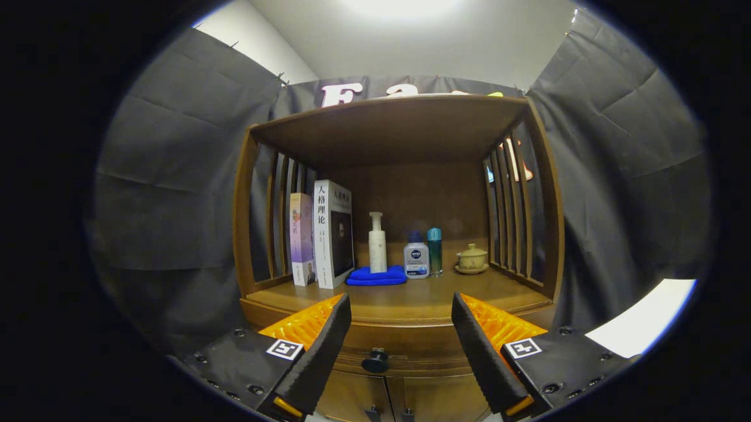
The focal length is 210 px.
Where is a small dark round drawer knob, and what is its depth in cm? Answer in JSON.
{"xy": [375, 364], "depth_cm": 19.4}
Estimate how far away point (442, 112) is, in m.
0.371
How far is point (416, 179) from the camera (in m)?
0.596
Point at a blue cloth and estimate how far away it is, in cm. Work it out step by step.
Pixel: (363, 279)
Edge pixels: (348, 277), (404, 274)
Span in pixels = √((404 − 348)² + (277 − 274)²) = 56 px
Physical span ≈ 11.3 cm
Distance = focal length × physical span ÷ span in pixels = 210 × 11.3 ÷ 56 = 42.4 cm
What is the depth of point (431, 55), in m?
1.389
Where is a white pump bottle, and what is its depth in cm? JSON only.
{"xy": [375, 235], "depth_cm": 47.6}
